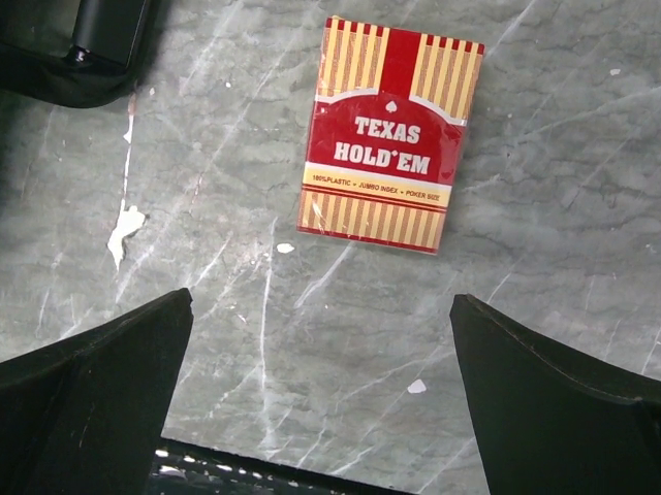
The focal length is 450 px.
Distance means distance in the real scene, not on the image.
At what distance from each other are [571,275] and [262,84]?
0.179 metres

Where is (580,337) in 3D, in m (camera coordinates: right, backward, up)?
(0.133, -0.234, -0.048)

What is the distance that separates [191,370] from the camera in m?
0.253

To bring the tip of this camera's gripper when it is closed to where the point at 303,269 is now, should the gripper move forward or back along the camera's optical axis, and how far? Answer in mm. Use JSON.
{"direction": "forward", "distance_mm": 82}

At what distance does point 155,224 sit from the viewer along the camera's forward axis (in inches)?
8.99

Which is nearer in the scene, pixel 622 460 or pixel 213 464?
pixel 622 460

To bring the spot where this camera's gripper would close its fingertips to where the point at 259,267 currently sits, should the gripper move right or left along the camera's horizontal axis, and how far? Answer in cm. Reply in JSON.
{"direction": "left", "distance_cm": 3.3}

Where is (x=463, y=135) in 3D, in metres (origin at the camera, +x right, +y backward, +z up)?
(0.056, -0.188, 0.047)

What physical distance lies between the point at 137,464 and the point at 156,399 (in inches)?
0.66

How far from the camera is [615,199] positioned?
213 mm

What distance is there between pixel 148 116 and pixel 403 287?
151 mm

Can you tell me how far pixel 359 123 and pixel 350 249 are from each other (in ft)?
0.215

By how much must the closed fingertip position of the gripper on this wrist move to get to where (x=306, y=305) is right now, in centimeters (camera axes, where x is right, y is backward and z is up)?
(-0.9, -8.8, -1.3)

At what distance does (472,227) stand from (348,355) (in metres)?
0.095

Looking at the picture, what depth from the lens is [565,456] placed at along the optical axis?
0.075 metres

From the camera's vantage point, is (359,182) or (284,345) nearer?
(359,182)

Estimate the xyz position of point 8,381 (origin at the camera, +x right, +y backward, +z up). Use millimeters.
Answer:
(-54, -75, -22)

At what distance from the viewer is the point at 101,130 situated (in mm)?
216

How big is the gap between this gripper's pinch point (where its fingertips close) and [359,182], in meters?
0.068

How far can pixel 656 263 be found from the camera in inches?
8.68

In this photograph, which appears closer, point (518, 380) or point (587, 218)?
point (518, 380)

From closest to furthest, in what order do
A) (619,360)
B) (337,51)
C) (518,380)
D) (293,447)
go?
(518,380), (337,51), (619,360), (293,447)

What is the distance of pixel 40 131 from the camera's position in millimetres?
218

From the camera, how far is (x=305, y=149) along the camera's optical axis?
0.213m

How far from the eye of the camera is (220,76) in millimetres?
206

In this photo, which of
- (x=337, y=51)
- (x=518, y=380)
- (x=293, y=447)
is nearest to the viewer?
(x=518, y=380)

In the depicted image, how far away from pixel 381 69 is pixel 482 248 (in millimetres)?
100
